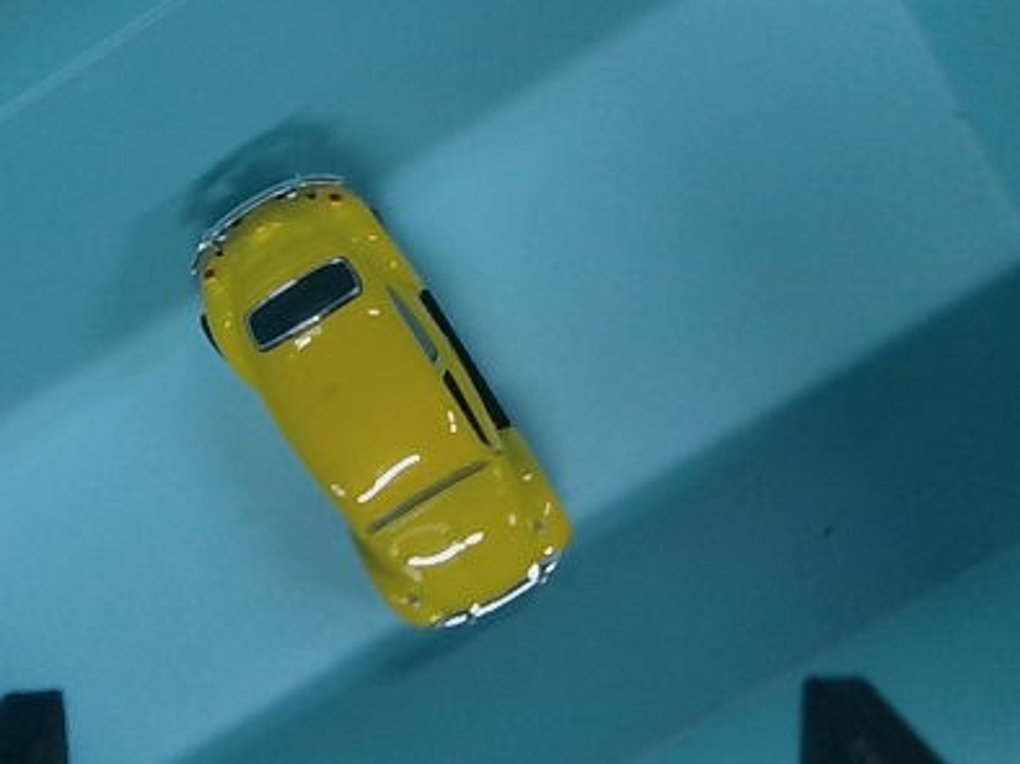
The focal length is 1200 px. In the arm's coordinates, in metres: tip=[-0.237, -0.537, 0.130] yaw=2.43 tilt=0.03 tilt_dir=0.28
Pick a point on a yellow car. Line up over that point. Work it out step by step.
Yellow car: at (322, 314)
Where the gripper would land: (403, 497)
Gap right in the image ≈ -0.016 m
Gap up in the image ≈ 0.039 m
Image right, in the arm's axes = (cos(yaw), sin(yaw)) = (cos(2.43), sin(2.43)) = (-0.757, 0.653)
Image up, in the arm's axes = (-sin(yaw), cos(yaw)) = (-0.653, -0.757)
Move = gap right * image right + gap up * image up = -0.016 * (-0.757, 0.653) + 0.039 * (-0.653, -0.757) = (-0.013, -0.040) m
Goal = tip + move = (-0.237, -0.537) + (-0.013, -0.040) = (-0.250, -0.577) m
Length of the move = sqrt((-0.013)^2 + (-0.040)^2) = 0.042 m
Lined up already (within 0.02 m)? 0.042 >= 0.02, so no
